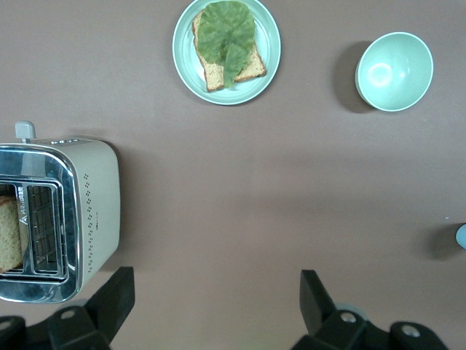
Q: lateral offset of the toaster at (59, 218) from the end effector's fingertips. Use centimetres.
25.1 cm to the left or so.
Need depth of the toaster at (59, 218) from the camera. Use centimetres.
It's roughly 41.5 cm from the lens.
